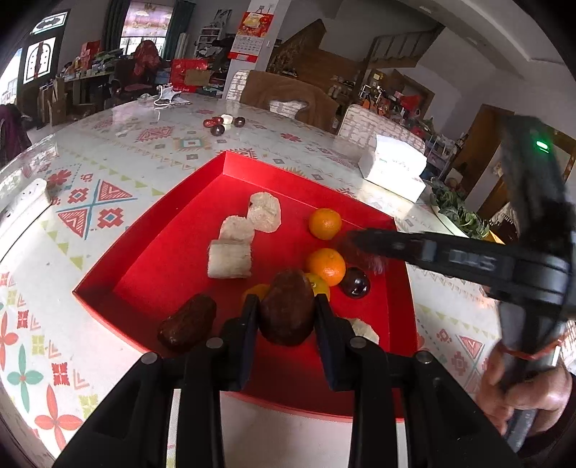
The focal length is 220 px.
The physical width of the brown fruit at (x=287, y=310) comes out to 27 millimeters.
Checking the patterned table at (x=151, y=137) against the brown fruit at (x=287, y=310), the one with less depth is the brown fruit.
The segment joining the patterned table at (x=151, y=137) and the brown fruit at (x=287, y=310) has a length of 389 millimeters.
